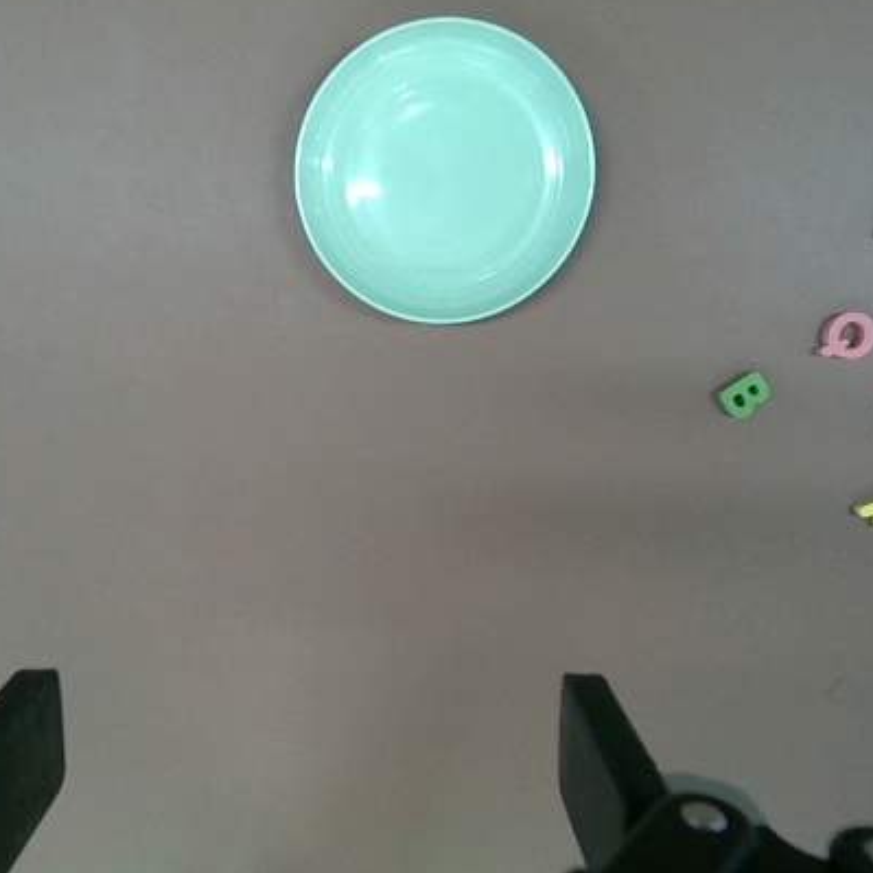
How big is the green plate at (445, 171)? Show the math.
True size ≈ 20.1 cm
Edges: (445, 18), (445, 324)
Apparent size = 324 - 18 = 306 px
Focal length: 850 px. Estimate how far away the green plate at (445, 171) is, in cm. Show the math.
Depth = focal length * true size / apparent size = 850 * 20.1 / 306 = 55.8 cm
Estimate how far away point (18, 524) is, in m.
0.651
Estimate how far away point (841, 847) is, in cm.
9.8
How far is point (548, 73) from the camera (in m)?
0.553
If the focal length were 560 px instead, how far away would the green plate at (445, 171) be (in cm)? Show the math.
Depth = focal length * true size / apparent size = 560 * 20.1 / 306 = 36.8 cm
